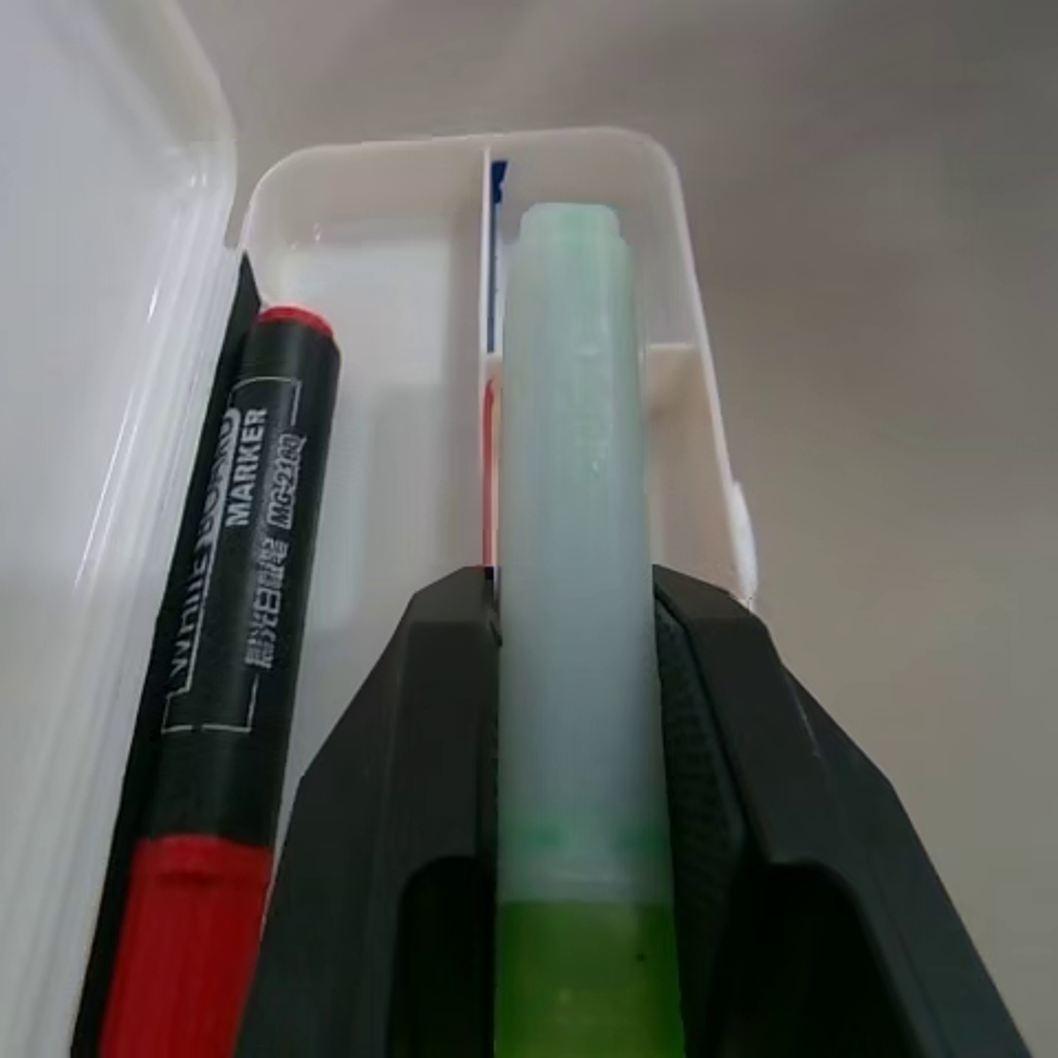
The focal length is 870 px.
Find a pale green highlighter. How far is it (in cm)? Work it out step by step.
Location: (571, 508)
Edge pixels: (501, 630), (653, 630)
Apparent span = 653 − 501 = 152 px
Physical span ≈ 1.4 cm
Depth = focal length × physical span ÷ apparent span = 870 × 1.4 ÷ 152 = 8.0 cm
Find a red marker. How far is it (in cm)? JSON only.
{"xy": [250, 640], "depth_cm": 12.1}
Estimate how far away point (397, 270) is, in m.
0.180
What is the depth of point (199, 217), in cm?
16.1
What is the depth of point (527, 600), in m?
0.083
